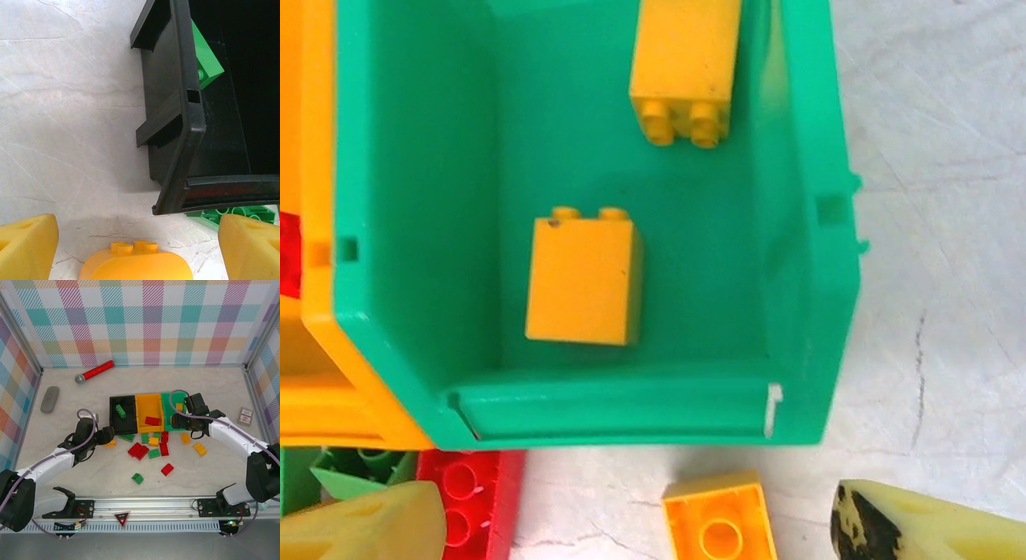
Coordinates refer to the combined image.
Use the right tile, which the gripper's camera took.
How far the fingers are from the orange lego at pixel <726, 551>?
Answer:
82mm
